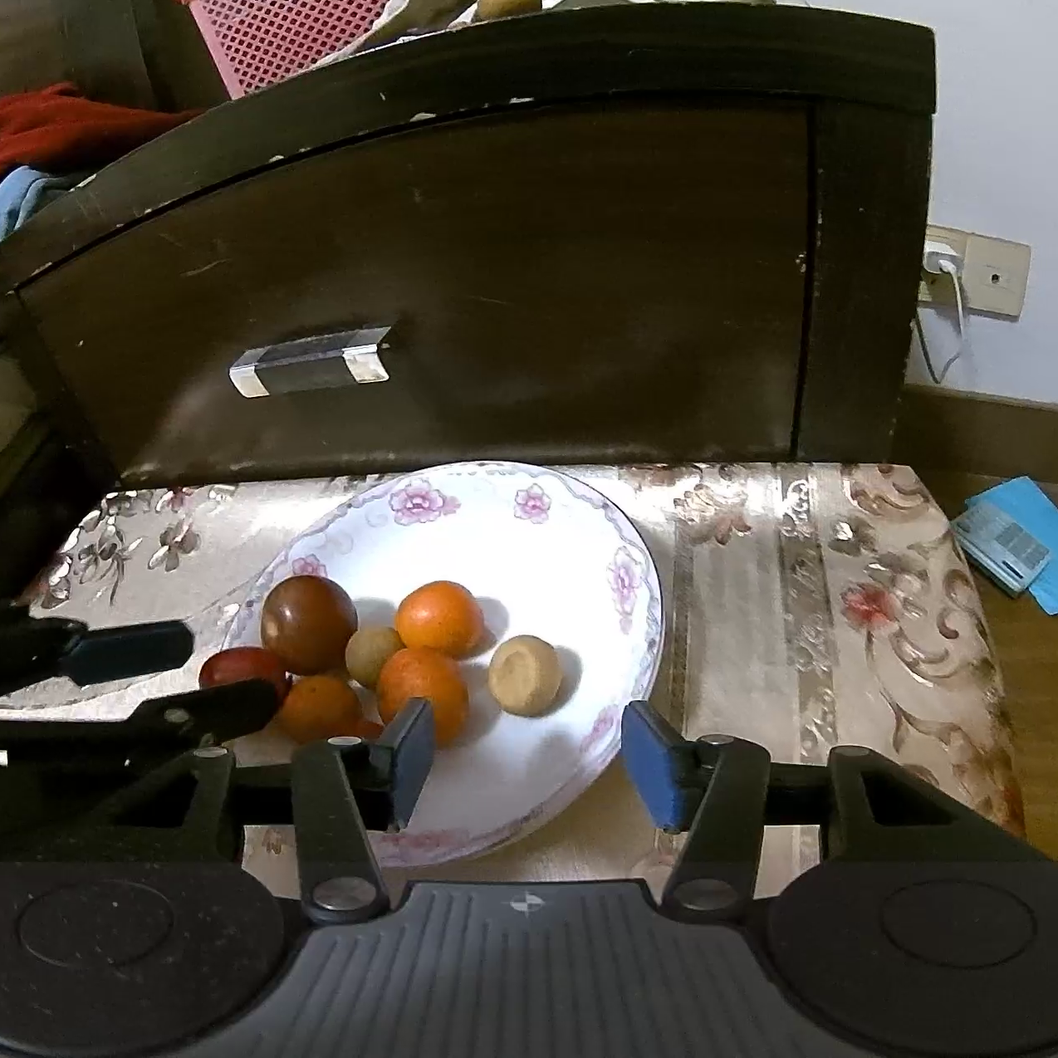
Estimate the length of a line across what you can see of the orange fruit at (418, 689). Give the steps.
True size ≈ 3.4 cm
Opposite edges: (379, 674), (468, 710)
Size in pixels = √((468 - 379)² + (710 - 674)²) = 96 px
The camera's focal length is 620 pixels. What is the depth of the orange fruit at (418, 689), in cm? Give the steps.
Depth = focal length × true size / size in pixels = 620 × 3.4 / 96 = 22.0 cm
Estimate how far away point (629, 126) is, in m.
0.178
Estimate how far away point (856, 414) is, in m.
0.242
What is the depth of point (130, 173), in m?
0.207
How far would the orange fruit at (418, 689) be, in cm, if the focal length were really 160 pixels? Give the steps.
Depth = focal length × true size / size in pixels = 160 × 3.4 / 96 = 5.7 cm
